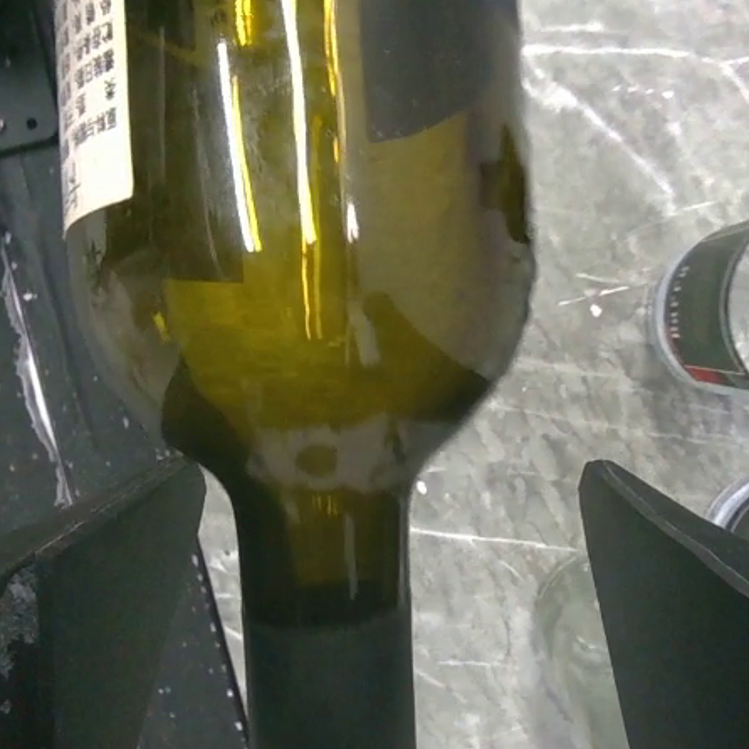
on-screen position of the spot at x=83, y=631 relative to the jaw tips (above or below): below
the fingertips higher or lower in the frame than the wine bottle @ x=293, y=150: lower
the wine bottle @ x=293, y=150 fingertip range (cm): 7.4
